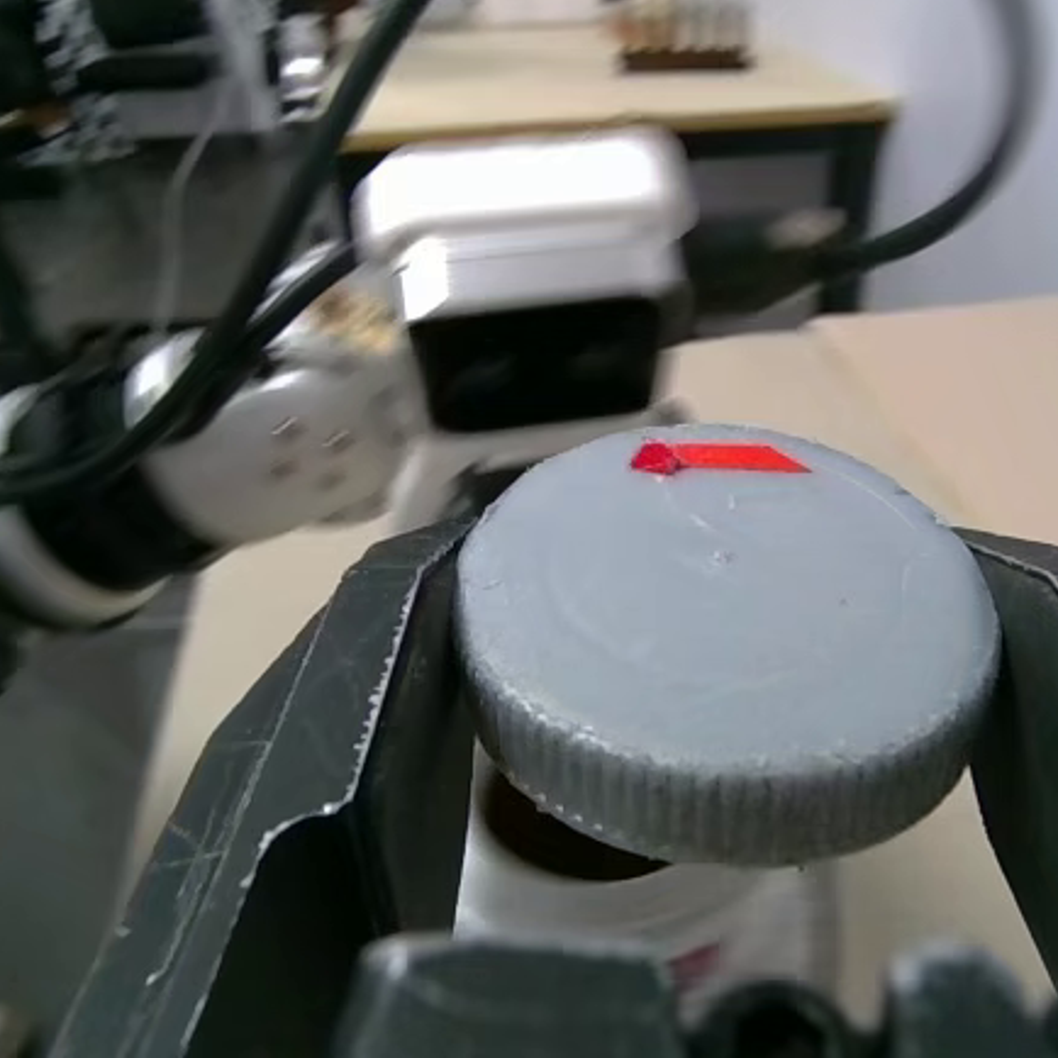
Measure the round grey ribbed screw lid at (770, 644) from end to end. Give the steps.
Actual size ≈ 4.4 cm
Edges: (461, 644), (998, 644)
Apparent size = 998 - 461 = 537 px
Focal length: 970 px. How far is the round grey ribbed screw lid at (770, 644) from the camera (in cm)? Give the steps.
Depth = focal length * actual size / apparent size = 970 * 4.4 / 537 = 7.9 cm
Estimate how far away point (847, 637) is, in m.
0.08
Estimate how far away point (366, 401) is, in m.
0.25
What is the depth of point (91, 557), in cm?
26.1
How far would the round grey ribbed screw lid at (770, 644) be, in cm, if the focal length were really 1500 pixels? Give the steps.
Depth = focal length * actual size / apparent size = 1500 * 4.4 / 537 = 12.3 cm
